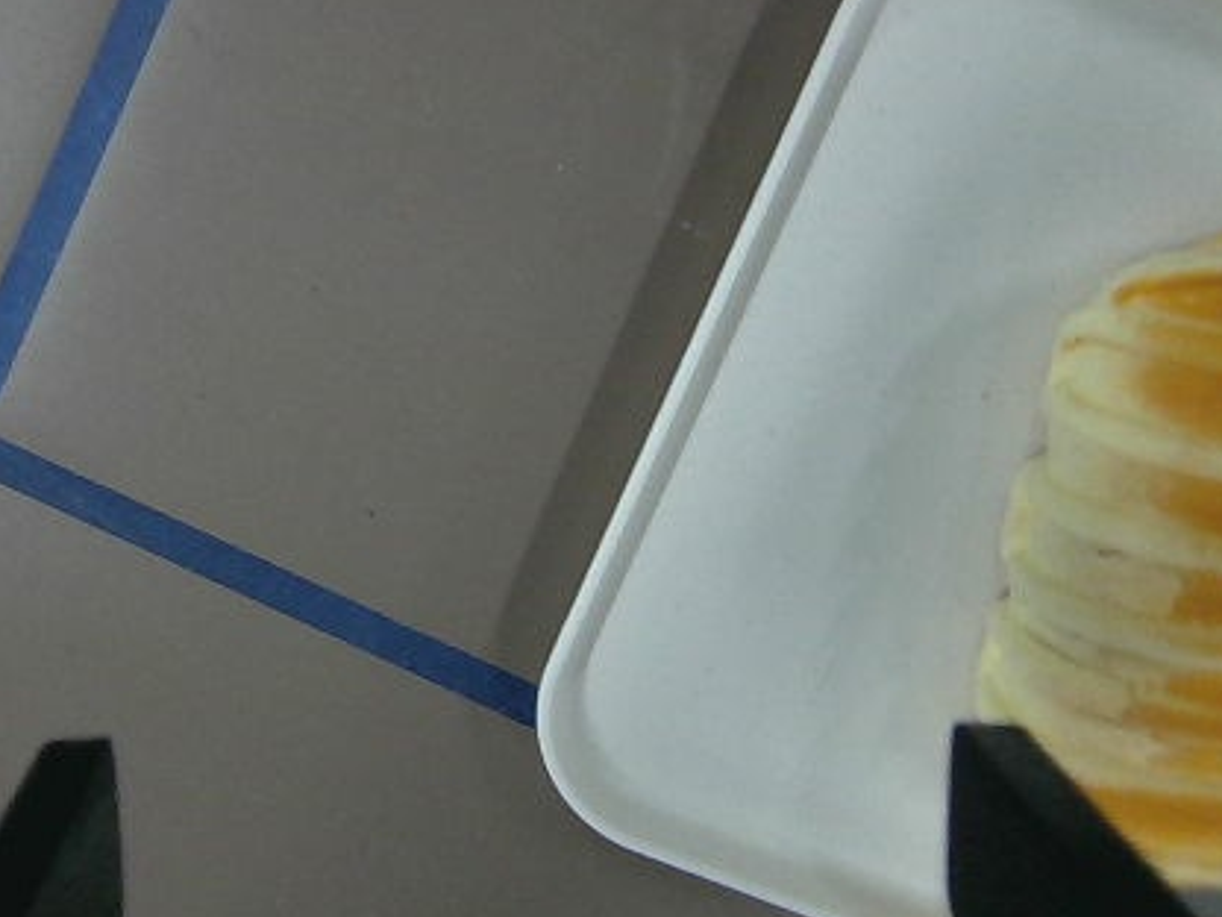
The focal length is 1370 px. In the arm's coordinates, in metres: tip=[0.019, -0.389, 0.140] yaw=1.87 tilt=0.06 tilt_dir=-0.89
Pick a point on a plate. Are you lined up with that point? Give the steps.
Plate: at (1047, 98)
Where the gripper would land: (514, 440)
Offset right in the picture ≈ 0.110 m
Offset up in the picture ≈ 0.073 m
Picture right, in the arm's axes = (cos(yaw), sin(yaw)) = (cos(1.87), sin(1.87)) = (-0.295, 0.956)
Picture up, in the arm's axes = (-sin(yaw), cos(yaw)) = (-0.956, -0.295)
Move = offset right · picture right + offset up · picture up = 0.110 · (-0.295, 0.956) + 0.073 · (-0.956, -0.295) = (-0.102, 0.084) m
Target = tip + move = (0.019, -0.389) + (-0.102, 0.084) = (-0.083, -0.305) m
Length of the move = √((-0.102)² + 0.084²) = 0.132 m
Lined up (within 0.02 m)? 0.132 ≥ 0.02, so no
